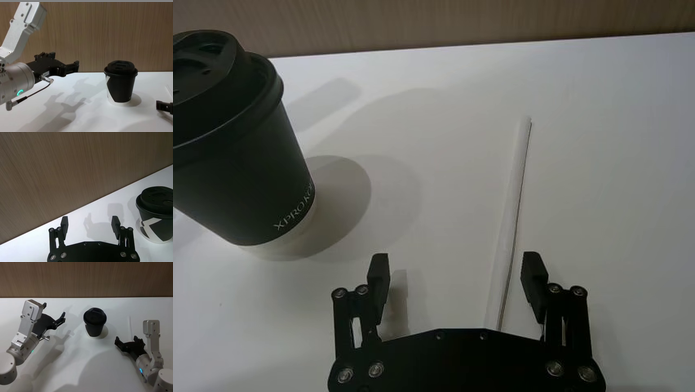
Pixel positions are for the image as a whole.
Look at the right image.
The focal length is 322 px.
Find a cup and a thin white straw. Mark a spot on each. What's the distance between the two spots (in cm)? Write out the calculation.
Cup: pixel (234, 148), depth ≈ 13.9 cm
Thin white straw: pixel (511, 216), depth ≈ 20.5 cm
Difference in the image plane ≈ 14.0 cm
Depth difference = 20.5 − 13.9 = 6.6 cm
Distance = √(difference in the image plane² + depth difference²) = √(14.0² + 6.6²) = 15.5 cm
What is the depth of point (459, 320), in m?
0.168
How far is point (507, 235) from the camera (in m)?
0.197
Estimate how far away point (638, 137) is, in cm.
24.3
